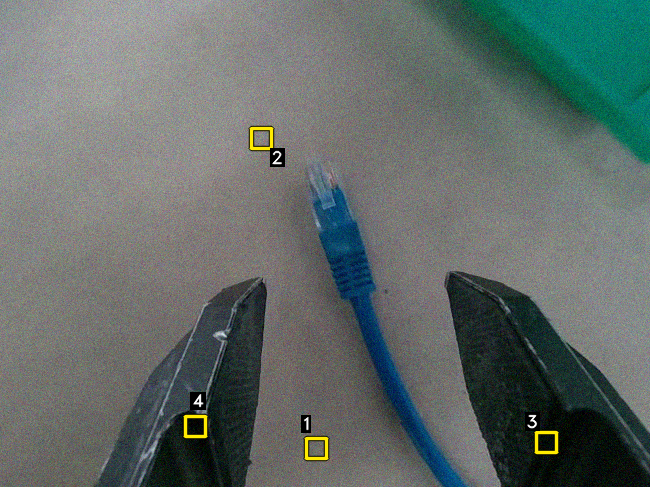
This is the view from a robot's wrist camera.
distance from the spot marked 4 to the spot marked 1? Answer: 5.3 centimeters
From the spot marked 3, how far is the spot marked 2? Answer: 11.1 centimeters
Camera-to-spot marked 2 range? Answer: 13.2 centimeters
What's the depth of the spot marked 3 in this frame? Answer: 6.1 centimeters
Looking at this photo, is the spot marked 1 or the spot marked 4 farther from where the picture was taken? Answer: The spot marked 1
